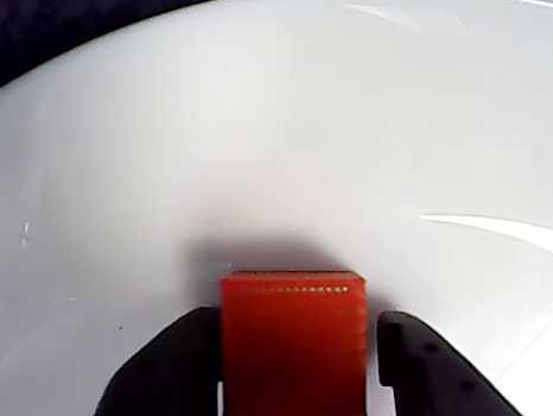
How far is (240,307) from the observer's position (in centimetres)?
10.6

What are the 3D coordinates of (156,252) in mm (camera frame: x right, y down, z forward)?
(-22, 8, 119)

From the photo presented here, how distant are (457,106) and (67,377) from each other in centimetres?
8.9

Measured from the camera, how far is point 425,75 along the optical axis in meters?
0.11

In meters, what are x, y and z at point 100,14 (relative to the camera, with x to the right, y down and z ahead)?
(-0.036, -0.039, 0.123)

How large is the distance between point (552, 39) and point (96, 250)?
3.61 inches

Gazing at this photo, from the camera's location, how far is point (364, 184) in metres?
0.12

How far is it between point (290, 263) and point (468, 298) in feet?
0.11

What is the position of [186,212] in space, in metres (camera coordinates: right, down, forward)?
(-0.016, 0.001, 0.118)

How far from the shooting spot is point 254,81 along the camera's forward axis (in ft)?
0.36

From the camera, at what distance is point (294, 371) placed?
0.347ft

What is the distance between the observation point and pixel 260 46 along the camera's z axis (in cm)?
10.8

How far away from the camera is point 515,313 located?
118 mm

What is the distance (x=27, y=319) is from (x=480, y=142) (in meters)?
0.09

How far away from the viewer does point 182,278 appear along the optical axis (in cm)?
12.0

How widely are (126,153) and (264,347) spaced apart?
0.04 m

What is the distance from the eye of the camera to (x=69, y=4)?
122 mm

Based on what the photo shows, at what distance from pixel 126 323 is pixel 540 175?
8.3 centimetres
